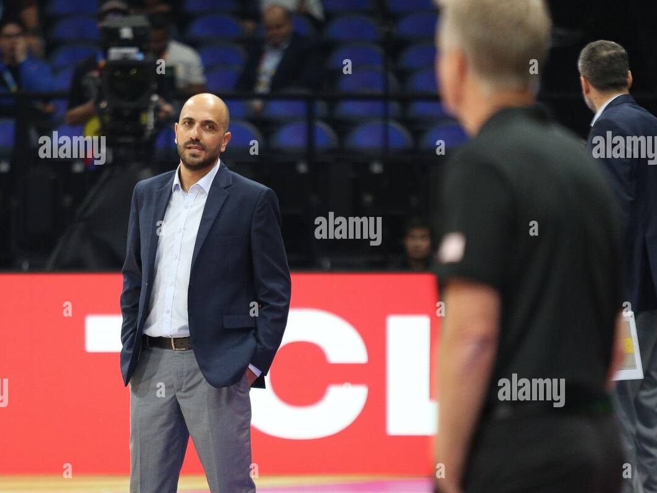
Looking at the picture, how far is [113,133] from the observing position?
37.8 ft

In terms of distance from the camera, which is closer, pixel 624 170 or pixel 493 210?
pixel 493 210

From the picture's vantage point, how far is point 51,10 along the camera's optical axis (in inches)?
709

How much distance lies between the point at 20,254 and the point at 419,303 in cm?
266

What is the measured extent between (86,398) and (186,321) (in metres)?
3.26

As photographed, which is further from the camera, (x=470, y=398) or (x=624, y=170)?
(x=624, y=170)

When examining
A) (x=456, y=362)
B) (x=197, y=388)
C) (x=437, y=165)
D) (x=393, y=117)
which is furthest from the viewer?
(x=393, y=117)

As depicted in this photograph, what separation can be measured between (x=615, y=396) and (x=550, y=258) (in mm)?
5086

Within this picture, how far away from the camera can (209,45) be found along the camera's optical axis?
16878mm

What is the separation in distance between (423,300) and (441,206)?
7053 mm

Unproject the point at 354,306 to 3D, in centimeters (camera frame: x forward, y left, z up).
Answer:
(1072, -13, -31)

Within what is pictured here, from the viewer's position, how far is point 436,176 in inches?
498

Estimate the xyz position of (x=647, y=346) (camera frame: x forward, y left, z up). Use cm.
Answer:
(839, -128, -40)

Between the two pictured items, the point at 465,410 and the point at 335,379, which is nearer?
the point at 465,410

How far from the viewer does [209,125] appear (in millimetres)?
7495

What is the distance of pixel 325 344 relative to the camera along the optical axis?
10631mm

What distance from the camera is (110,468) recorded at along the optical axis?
10.5m

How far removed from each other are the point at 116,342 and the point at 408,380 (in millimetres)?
1480

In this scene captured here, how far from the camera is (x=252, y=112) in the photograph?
1524cm

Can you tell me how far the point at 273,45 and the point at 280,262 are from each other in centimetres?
782

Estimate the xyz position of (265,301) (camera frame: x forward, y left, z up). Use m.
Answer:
(7.47, 0.22, -0.19)

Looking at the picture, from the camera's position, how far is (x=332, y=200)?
41.3ft

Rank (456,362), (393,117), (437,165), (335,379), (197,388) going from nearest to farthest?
1. (456,362)
2. (197,388)
3. (335,379)
4. (437,165)
5. (393,117)
